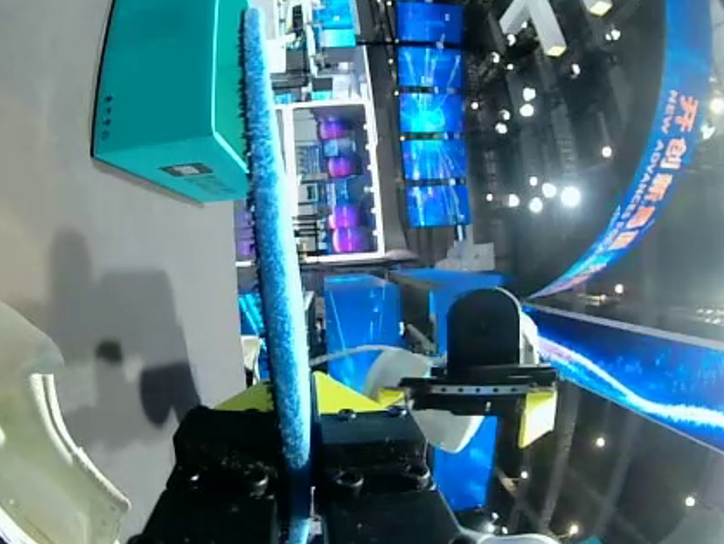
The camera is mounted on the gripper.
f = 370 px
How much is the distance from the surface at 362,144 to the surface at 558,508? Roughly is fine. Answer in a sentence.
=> The direct distance between the surface at 362,144 and the surface at 558,508 works out to 7.4 m.
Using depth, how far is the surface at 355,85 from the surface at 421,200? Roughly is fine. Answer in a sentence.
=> The surface at 421,200 lies at a distance from the surface at 355,85 of about 2.5 m.
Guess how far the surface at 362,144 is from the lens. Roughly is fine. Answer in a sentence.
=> The camera sees the surface at 362,144 at a depth of 6.5 m.
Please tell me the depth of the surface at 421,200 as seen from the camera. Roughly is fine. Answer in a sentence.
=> The range from the camera to the surface at 421,200 is 6.8 m.
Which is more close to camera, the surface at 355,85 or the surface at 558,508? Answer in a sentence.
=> In this photo, of the surface at 355,85 and the surface at 558,508, the one closer to the camera is the surface at 558,508.
